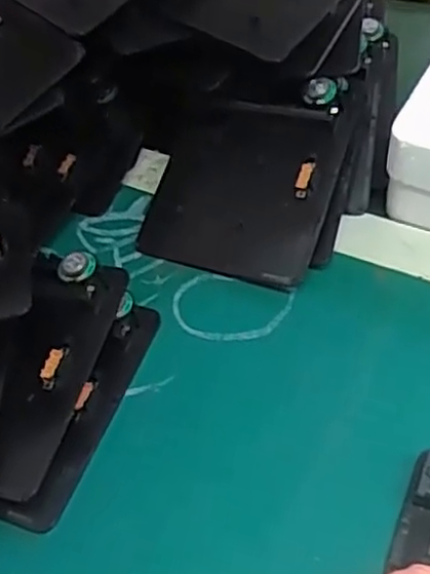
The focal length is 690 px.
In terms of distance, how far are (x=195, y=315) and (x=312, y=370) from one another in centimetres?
7.6

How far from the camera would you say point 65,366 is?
13.97 inches

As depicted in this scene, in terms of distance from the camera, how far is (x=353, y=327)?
37.9 centimetres

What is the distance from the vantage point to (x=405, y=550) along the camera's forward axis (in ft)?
0.984

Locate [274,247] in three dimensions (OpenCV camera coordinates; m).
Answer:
(0.036, -0.023, 0.411)

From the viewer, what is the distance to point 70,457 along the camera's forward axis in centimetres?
34.4

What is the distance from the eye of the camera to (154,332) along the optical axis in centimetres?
39.1

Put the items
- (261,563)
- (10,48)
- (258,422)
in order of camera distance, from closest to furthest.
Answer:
(261,563)
(258,422)
(10,48)

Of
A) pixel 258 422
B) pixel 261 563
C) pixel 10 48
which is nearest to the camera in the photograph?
pixel 261 563

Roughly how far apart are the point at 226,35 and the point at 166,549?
277 mm

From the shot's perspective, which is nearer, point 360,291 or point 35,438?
point 35,438

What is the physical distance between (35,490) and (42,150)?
0.726 feet

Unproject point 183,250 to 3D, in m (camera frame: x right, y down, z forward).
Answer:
(-0.020, -0.023, 0.427)

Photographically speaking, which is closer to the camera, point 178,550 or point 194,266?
point 178,550

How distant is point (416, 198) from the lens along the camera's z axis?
425 millimetres

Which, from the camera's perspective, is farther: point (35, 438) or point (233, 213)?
point (233, 213)

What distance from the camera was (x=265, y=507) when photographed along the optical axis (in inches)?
12.77

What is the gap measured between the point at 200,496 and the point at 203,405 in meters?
0.047

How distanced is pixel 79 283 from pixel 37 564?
5.44 inches

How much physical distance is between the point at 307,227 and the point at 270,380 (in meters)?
0.098

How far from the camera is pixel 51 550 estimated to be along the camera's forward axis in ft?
1.042

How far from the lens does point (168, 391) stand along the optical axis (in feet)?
1.189

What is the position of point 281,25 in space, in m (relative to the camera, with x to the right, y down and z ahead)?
(0.039, -0.152, 0.399)
